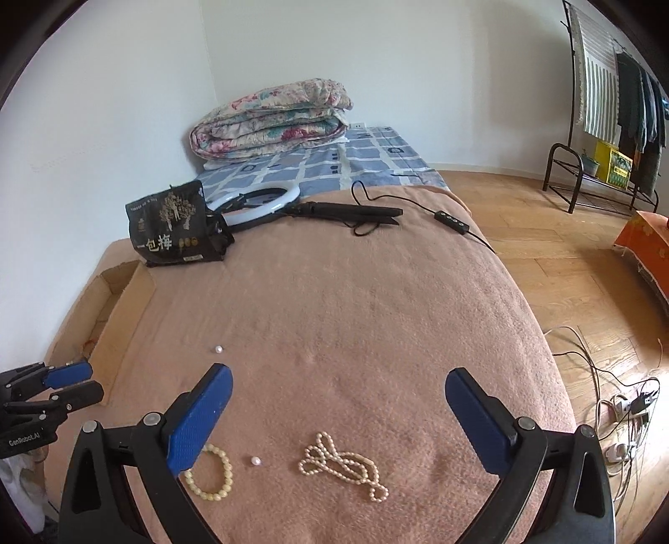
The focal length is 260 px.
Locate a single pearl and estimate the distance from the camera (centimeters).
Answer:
(255,460), 18.9 centimeters

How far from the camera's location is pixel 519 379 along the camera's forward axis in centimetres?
20.8

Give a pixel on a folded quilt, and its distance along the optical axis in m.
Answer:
(272, 119), 0.912 m

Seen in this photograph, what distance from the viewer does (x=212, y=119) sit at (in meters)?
0.848

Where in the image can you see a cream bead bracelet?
[213, 475]

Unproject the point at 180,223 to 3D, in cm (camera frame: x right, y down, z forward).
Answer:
(-28.5, -12.3, 39.9)

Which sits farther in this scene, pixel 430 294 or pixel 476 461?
pixel 430 294

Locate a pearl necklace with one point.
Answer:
(343, 465)

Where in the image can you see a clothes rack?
[606, 105]

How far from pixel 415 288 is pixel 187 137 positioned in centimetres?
127.3

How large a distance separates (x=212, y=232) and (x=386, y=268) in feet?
0.974

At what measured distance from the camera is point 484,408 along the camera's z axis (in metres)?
0.070

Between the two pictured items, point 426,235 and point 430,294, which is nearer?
point 430,294

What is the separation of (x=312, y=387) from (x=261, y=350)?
0.078 metres

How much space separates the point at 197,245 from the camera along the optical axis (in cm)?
40.6

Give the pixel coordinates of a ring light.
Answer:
(259,201)

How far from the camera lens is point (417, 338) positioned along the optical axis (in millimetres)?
267

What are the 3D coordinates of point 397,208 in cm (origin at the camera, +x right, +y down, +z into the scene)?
(11.9, -16.0, 47.2)

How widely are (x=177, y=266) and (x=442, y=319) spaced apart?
477mm

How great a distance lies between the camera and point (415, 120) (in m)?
1.275

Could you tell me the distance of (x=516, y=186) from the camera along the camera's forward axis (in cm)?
129.4

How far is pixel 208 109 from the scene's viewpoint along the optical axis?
106.6 cm

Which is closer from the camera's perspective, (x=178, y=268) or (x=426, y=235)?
(x=426, y=235)
